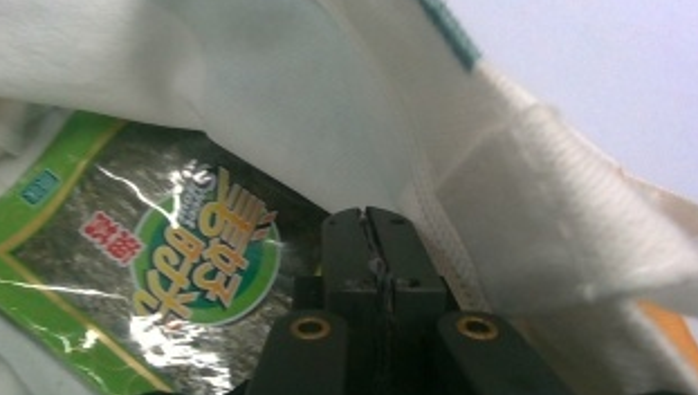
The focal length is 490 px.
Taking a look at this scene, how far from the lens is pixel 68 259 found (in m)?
0.15

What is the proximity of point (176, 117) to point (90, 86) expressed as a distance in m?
0.03

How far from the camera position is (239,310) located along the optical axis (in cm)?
15.3

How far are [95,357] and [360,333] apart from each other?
10.3cm

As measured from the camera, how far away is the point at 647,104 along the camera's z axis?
0.23 metres

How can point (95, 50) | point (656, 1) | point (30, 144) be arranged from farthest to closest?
point (656, 1)
point (30, 144)
point (95, 50)

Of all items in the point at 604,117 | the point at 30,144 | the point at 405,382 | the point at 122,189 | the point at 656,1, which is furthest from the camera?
the point at 656,1

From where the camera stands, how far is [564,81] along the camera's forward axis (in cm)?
22.7

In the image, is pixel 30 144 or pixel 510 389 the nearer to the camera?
pixel 510 389

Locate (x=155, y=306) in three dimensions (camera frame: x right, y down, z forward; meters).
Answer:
(-0.062, 0.035, 0.151)

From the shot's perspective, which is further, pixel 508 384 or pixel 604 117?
pixel 604 117

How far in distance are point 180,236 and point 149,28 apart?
0.07 meters

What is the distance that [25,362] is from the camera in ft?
0.51

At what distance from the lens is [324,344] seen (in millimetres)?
68

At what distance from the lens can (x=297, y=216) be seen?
0.17 m

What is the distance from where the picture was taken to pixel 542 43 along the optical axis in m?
0.23

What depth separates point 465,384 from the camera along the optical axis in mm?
62

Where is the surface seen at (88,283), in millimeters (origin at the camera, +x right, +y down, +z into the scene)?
(-84, 28, 150)

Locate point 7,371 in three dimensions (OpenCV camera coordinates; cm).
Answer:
(-11.0, 5.6, 14.7)

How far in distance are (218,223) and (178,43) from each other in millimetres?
59

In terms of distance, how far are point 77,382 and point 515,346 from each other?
15.0 centimetres

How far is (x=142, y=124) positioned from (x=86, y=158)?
23 mm
